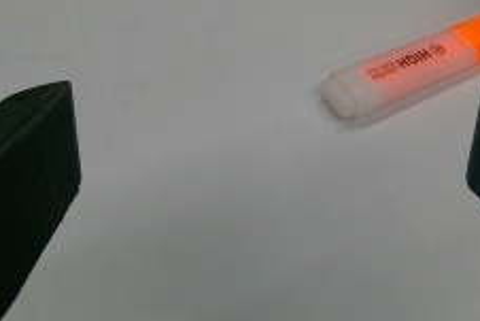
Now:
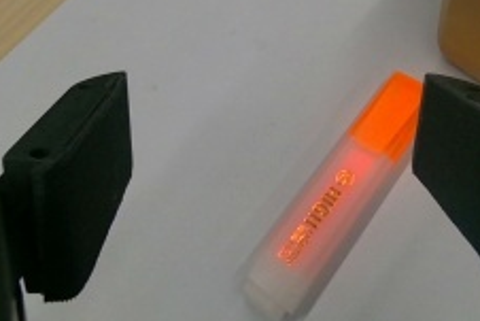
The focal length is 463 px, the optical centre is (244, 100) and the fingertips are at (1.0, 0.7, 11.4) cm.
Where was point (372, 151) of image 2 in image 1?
[466, 43]
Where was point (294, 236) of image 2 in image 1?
[384, 64]
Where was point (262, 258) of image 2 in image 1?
[353, 68]
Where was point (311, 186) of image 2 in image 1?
[407, 45]
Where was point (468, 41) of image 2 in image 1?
out of view
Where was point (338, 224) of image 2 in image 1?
[425, 73]
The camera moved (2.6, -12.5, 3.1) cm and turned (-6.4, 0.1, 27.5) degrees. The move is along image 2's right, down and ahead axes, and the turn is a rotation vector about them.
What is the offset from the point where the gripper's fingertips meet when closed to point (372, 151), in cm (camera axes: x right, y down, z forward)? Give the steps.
In image 1: (466, 43)
Lens distortion: small
With the camera's turn undone = (466, 43) rotated by (6.4, -0.1, -27.5) degrees = (407, -108)
Shift in y = -108 - 151 = -259 px
Pixels from centre = -108 - 100 = -208 px
Depth = (focal length * move down - pixels from centre * move ahead) / shift = (463 * (-12.5) - (-208) * 3.1) / (-259) = (-5787.5 - (-644.8)) / (-259) = -5142.7 / (-259) = 19.9 cm
Right of the camera = (x - centre x) * depth / focal length = (372 - 244) * 19.9 / 463 = 5.5 cm
Down from the camera = (y - centre y) * depth / focal length = (151 - 100) * 19.9 / 463 = 2.2 cm
Offset = (right, down, depth) - fingertips = (5.5, 2.2, 19.9) - (1.0, 0.7, 11.4) = (4.5, 1.5, 8.5) cm
Between the fingers? no
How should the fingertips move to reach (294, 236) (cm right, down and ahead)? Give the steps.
In image 1: (384, 64)
Lens distortion: small
With the camera's turn undone = (384, 64) rotated by (6.4, -0.1, -27.5) degrees = (341, -49)
Shift in y = -49 - 236 = -285 px
Pixels from centre = -49 - 100 = -149 px
Depth = (focal length * move down - pixels from centre * move ahead) / shift = (463 * (-12.5) - (-149) * 3.1) / (-285) = (-5787.5 - (-461.9)) / (-285) = -5325.6 / (-285) = 18.7 cm
Right of the camera = (x - centre x) * depth / focal length = (294 - 244) * 18.7 / 463 = 2.0 cm
Down from the camera = (y - centre y) * depth / focal length = (236 - 100) * 18.7 / 463 = 5.5 cm
Offset = (right, down, depth) - fingertips = (2.0, 5.5, 18.7) - (1.0, 0.7, 11.4) = (1.0, 4.8, 7.3) cm
Between the fingers? no
